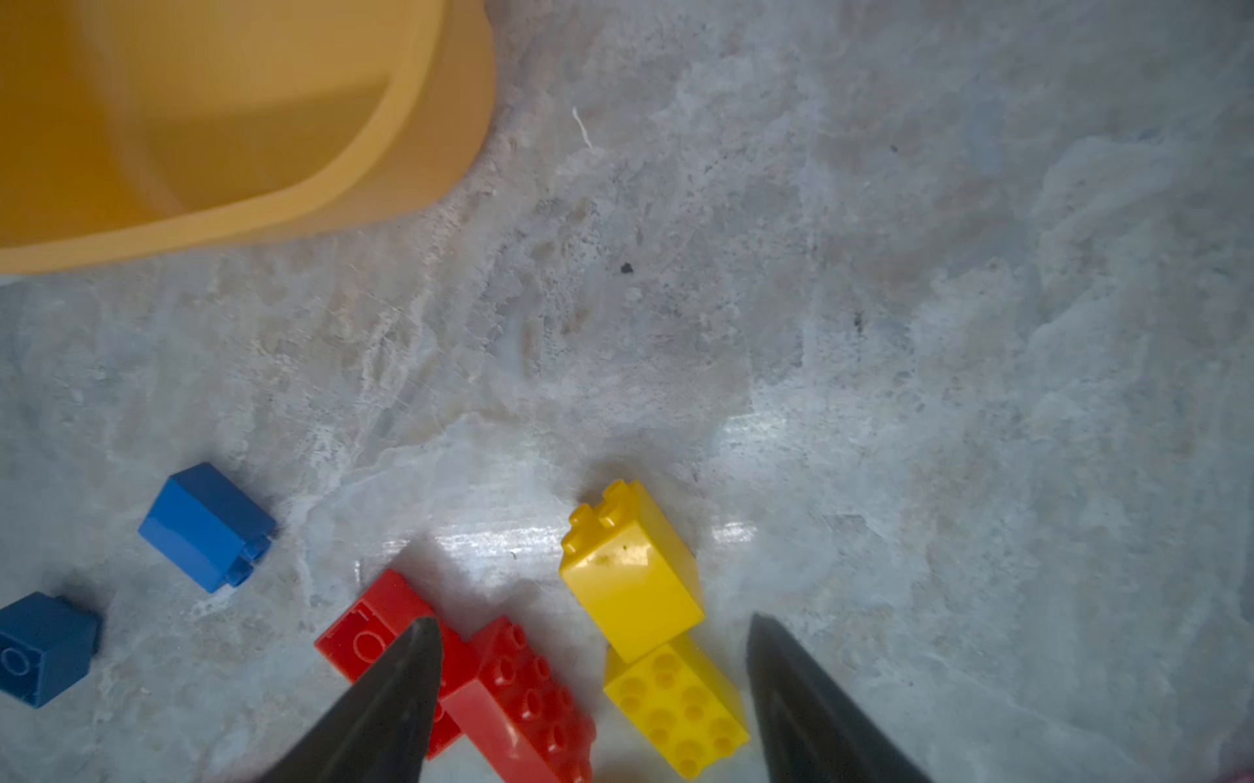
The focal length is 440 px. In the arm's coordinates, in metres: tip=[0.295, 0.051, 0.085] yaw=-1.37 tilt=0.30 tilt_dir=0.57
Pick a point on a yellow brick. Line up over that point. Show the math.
Yellow brick: at (629, 566)
Where the gripper would land: (607, 532)
Error right in the image ≈ 0.007 m
Error up in the image ≈ -0.011 m
Image right, in the arm's axes = (cos(yaw), sin(yaw)) = (cos(-1.37), sin(-1.37)) = (0.199, -0.980)
Image up, in the arm's axes = (-sin(yaw), cos(yaw)) = (0.980, 0.199)
Move = error right * image right + error up * image up = 0.007 * (0.199, -0.980) + (-0.011) * (0.980, 0.199) = (-0.009, -0.009) m
Goal = tip + move = (0.295, 0.051) + (-0.009, -0.009) = (0.286, 0.042) m
Distance to move = sqrt((-0.009)^2 + (-0.009)^2) = 0.013 m
Lined up before the move (within 0.02 m)? 0.013 < 0.02, so yes
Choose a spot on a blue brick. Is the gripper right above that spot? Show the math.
Blue brick: at (206, 526)
Where the gripper would land: (607, 532)
Error right in the image ≈ -0.160 m
Error up in the image ≈ -0.014 m
Image right, in the arm's axes = (cos(yaw), sin(yaw)) = (cos(-1.37), sin(-1.37)) = (0.199, -0.980)
Image up, in the arm's axes = (-sin(yaw), cos(yaw)) = (0.980, 0.199)
Move = error right * image right + error up * image up = -0.160 * (0.199, -0.980) + (-0.014) * (0.980, 0.199) = (-0.046, 0.154) m
Goal = tip + move = (0.295, 0.051) + (-0.046, 0.154) = (0.249, 0.205) m
Distance to move = sqrt((-0.046)^2 + 0.154^2) = 0.161 m
Lined up (within 0.02 m)? 0.161 >= 0.02, so no
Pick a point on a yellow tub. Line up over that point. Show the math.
Yellow tub: at (198, 121)
Where the gripper would land: (607, 532)
Error right in the image ≈ -0.144 m
Error up in the image ≈ 0.126 m
Image right, in the arm's axes = (cos(yaw), sin(yaw)) = (cos(-1.37), sin(-1.37)) = (0.199, -0.980)
Image up, in the arm's axes = (-sin(yaw), cos(yaw)) = (0.980, 0.199)
Move = error right * image right + error up * image up = -0.144 * (0.199, -0.980) + 0.126 * (0.980, 0.199) = (0.095, 0.166) m
Goal = tip + move = (0.295, 0.051) + (0.095, 0.166) = (0.390, 0.217) m
Distance to move = sqrt(0.095^2 + 0.166^2) = 0.191 m
Lined up before the move (within 0.02 m)? 0.191 >= 0.02, so no
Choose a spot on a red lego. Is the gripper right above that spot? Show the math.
Red lego: at (507, 703)
Where the gripper would land: (607, 532)
Error right in the image ≈ -0.036 m
Error up in the image ≈ -0.067 m
Image right, in the arm's axes = (cos(yaw), sin(yaw)) = (cos(-1.37), sin(-1.37)) = (0.199, -0.980)
Image up, in the arm's axes = (-sin(yaw), cos(yaw)) = (0.980, 0.199)
Move = error right * image right + error up * image up = -0.036 * (0.199, -0.980) + (-0.067) * (0.980, 0.199) = (-0.073, 0.022) m
Goal = tip + move = (0.295, 0.051) + (-0.073, 0.022) = (0.222, 0.073) m
Distance to move = sqrt((-0.073)^2 + 0.022^2) = 0.076 m
Lined up (within 0.02 m)? 0.076 >= 0.02, so no
